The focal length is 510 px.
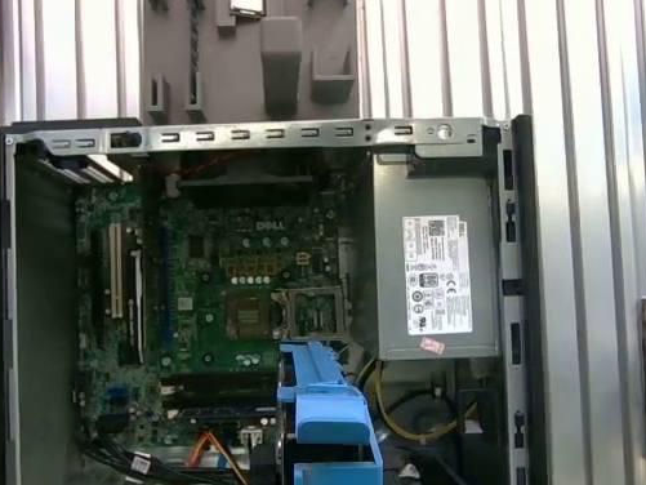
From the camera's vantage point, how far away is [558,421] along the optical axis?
0.502m

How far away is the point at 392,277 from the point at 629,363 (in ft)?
1.064

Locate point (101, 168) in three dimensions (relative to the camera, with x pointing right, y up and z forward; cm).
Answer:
(-18.1, 6.1, 41.0)

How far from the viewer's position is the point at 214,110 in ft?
1.610

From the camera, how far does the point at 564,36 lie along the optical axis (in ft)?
1.769

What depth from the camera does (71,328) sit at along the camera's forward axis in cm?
44.2

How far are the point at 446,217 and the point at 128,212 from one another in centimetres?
28.9

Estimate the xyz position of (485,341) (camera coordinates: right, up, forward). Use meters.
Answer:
(0.106, -0.065, 0.338)

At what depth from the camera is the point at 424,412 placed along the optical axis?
47.9 centimetres

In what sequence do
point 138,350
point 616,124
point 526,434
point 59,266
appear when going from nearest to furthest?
point 526,434
point 138,350
point 59,266
point 616,124

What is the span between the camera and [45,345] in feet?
1.234

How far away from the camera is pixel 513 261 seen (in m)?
0.336

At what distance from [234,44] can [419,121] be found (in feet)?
0.814

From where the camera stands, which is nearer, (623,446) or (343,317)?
(343,317)

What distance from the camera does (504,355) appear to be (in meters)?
0.332

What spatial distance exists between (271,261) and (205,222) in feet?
0.232

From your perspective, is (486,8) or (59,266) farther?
(486,8)

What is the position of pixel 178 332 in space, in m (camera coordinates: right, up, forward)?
(-0.133, -0.082, 0.459)

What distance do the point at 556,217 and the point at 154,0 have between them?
1.451 ft

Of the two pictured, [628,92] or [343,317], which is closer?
[343,317]

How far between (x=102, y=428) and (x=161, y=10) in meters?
0.396

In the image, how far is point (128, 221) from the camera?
0.465 metres

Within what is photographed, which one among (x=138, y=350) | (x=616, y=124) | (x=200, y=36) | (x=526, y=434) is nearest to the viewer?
(x=526, y=434)
